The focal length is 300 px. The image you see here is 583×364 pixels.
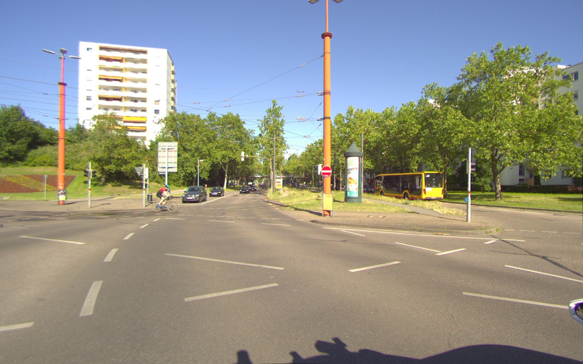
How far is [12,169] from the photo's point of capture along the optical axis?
46.9 meters

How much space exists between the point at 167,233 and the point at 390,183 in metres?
37.1

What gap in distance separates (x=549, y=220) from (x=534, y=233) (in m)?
5.54

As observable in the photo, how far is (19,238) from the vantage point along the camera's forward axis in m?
8.21

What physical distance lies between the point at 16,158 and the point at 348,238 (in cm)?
6169

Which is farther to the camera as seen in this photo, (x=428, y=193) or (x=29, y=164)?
(x=29, y=164)

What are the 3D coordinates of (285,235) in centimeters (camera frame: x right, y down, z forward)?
(-26, 158, 952)

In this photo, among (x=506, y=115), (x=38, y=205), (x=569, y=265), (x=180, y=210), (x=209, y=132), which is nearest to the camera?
(x=569, y=265)

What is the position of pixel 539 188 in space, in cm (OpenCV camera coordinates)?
(3616, 61, 4404)

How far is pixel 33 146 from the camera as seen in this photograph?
50160 millimetres

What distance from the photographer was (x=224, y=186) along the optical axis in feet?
261

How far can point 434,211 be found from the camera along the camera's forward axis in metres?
18.1

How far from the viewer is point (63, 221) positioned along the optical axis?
12577mm

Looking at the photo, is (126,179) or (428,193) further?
(126,179)

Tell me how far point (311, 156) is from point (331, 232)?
6818cm

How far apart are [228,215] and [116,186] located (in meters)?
41.0

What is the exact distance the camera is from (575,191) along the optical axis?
36.0 m

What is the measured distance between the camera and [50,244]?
7.60 meters

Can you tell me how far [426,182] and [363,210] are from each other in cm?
1720

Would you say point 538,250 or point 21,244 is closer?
point 21,244

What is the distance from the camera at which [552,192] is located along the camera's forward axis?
3816cm

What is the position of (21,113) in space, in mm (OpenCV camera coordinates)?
(-44644, -11157, 49004)

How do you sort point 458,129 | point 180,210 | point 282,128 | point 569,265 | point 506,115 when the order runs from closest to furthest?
point 569,265 < point 180,210 < point 506,115 < point 458,129 < point 282,128
